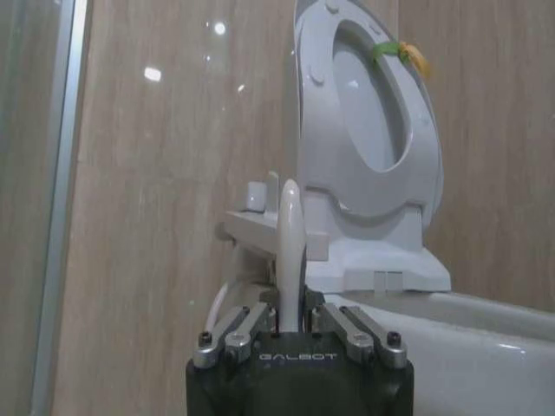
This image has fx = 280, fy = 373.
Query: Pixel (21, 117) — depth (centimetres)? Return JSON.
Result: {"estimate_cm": 56.6}
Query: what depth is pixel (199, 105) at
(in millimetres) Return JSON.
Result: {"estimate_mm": 761}
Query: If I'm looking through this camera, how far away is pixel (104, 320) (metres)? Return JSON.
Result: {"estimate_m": 0.616}
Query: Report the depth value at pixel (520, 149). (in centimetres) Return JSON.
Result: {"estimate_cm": 76.3}
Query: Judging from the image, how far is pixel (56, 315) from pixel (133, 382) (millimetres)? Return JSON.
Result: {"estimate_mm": 201}
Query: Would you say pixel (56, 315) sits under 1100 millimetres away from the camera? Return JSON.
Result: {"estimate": true}
